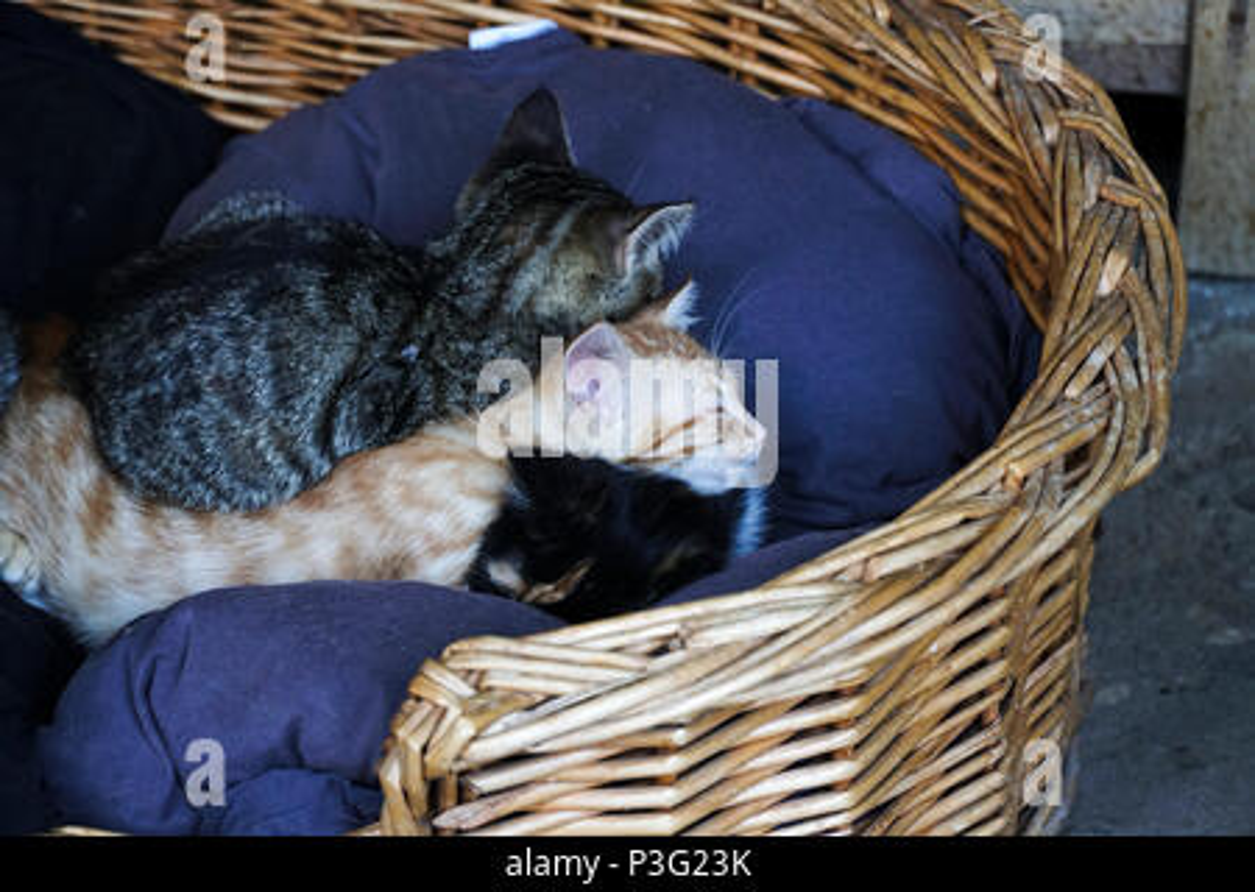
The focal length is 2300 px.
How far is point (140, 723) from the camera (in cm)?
83.6
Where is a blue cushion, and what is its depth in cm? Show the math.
Pixel: (757, 241)
Edges: (288, 115), (1024, 383)
Apparent size = √((1024 − 288)² + (383 − 115)²) = 783 px
Real size ≈ 34.8 cm
Depth = focal length × real size / apparent size = 2300 × 34.8 / 783 = 102.2 cm
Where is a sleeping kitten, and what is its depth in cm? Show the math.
Pixel: (352, 324)
Edges: (96, 419), (687, 207)
Apparent size = √((687 − 96)² + (419 − 207)²) = 628 px
Real size ≈ 26.5 cm
Depth = focal length × real size / apparent size = 2300 × 26.5 / 628 = 97.1 cm
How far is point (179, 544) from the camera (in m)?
0.940
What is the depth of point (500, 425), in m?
0.930
